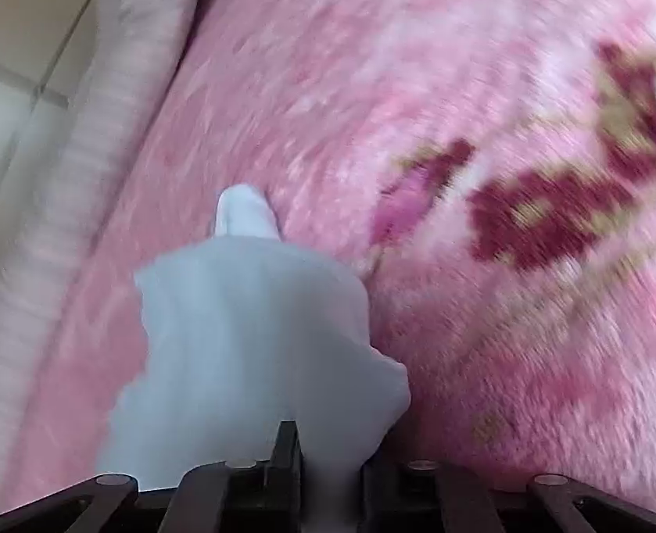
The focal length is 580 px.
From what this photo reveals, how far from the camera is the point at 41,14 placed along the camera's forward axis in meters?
1.811

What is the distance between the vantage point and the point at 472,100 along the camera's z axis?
0.557ft

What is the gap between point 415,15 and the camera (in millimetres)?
225

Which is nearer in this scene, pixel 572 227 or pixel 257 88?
pixel 572 227

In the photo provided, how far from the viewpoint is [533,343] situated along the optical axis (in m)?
0.120

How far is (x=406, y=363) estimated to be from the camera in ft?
0.469

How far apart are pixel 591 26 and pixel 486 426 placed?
0.107m

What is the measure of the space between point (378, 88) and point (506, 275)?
0.121 meters

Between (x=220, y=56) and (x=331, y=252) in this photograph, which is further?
(x=220, y=56)

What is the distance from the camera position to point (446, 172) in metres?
0.168

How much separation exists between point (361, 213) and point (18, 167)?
2.107m

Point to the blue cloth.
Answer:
(254, 338)

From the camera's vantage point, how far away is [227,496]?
88 mm

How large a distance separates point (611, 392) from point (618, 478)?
0.054 feet

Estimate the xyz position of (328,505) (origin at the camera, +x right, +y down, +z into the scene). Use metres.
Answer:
(0.000, 0.050, 0.116)

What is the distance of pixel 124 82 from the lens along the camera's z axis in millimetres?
706

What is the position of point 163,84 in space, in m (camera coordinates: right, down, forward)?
(-0.197, -0.220, 0.664)

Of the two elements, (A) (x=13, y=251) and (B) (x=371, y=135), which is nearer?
(B) (x=371, y=135)
